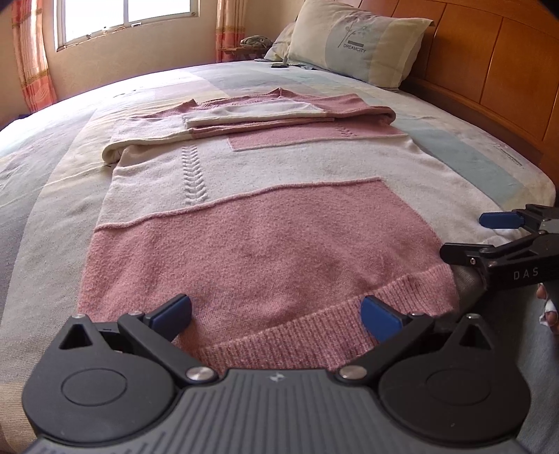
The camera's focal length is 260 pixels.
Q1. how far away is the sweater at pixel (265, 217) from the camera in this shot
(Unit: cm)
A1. I'd say 21.2 cm.

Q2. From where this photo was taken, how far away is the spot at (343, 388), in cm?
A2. The depth is 5.5 cm.

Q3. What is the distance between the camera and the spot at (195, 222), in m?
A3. 0.211 m, roughly.

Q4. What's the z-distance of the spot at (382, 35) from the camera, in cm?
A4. It's roughly 67.5 cm from the lens.

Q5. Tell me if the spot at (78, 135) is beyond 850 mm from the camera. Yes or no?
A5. no

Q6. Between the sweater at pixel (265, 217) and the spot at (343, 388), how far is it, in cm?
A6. Straight line: 16.8 cm.

